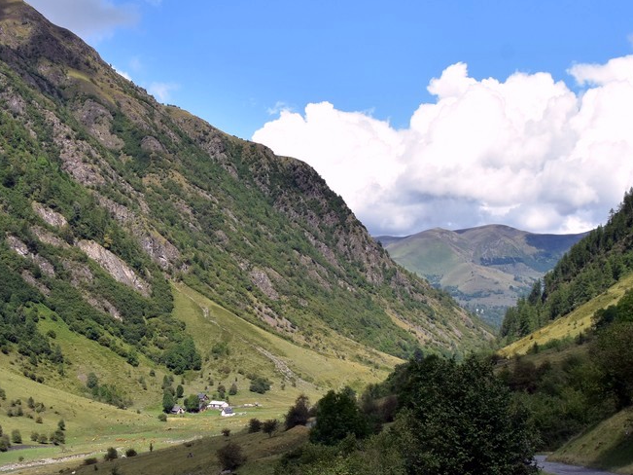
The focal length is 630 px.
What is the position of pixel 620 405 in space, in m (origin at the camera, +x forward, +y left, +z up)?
(74.20, -32.54, -18.64)

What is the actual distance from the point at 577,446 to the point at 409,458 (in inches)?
1867

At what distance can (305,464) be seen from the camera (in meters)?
58.6

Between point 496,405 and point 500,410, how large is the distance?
0.30 m

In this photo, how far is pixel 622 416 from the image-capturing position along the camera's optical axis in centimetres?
7040

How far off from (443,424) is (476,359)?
5.12 m

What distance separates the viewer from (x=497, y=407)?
34.1 metres

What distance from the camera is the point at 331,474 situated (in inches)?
1209

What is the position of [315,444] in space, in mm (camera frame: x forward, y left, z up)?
(77172, 400, -25541)

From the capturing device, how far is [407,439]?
35963 mm

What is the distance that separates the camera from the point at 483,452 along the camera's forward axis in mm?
32364

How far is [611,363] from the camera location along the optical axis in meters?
62.8

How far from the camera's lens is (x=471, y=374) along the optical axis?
35.7 metres

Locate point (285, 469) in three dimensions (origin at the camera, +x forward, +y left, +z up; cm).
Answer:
(6238, 330, -2338)

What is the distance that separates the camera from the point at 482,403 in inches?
1339
